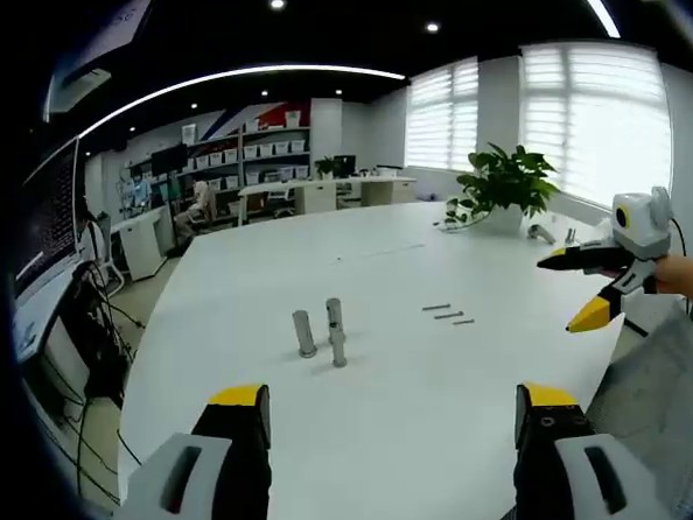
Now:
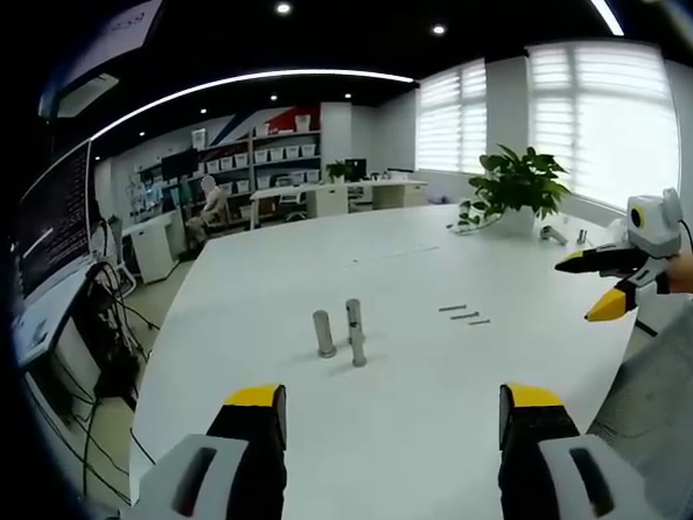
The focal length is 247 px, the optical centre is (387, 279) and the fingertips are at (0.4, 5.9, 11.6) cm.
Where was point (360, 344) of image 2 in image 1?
[341, 344]
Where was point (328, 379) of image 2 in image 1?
[310, 378]
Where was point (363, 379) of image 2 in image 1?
[345, 378]
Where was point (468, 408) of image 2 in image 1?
[453, 410]
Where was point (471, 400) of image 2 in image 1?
[456, 402]
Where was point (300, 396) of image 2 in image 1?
[284, 395]
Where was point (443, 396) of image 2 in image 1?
[427, 398]
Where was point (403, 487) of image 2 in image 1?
[388, 490]
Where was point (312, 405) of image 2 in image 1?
[294, 405]
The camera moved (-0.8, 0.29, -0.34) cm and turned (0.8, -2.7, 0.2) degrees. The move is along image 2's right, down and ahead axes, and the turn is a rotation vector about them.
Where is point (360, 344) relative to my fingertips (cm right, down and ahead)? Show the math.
Match in image 1: (341, 344)
Lens distortion: small
With the camera's turn undone = (341, 344) rotated by (-0.8, 2.7, -0.2) degrees = (353, 347)
Shift in x = 353 - 360 = -7 px, too small to triangulate
Depth by eye: about 30.7 cm
Right of the camera: about -3.5 cm
Down from the camera: about 8.3 cm
Offset = (right, down, depth) - fingertips = (-3.5, 8.3, 30.7) - (0.4, 5.9, 11.6) = (-3.9, 2.4, 19.1) cm
If I closed now, would that point be between the fingertips? no
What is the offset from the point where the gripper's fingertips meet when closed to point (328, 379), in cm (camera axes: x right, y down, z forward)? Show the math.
Match in image 1: (310, 378)
Lens distortion: small
With the camera's turn undone = (310, 378) rotated by (-0.8, 2.7, -0.2) degrees = (323, 381)
Shift in x = 323 - 328 = -5 px, too small to triangulate
Depth by eye: about 28.0 cm
Right of the camera: about -7.3 cm
Down from the camera: about 12.3 cm
Offset = (right, down, depth) - fingertips = (-7.3, 12.3, 28.0) - (0.4, 5.9, 11.6) = (-7.7, 6.4, 16.4) cm
If I closed now, would that point be between the fingertips? no
